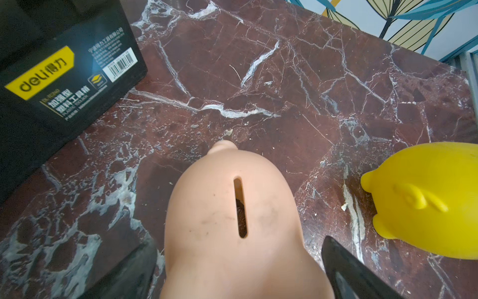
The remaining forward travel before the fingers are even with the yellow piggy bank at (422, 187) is 5.1 centimeters.
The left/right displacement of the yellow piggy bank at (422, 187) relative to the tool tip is 15.7 centimeters to the right.
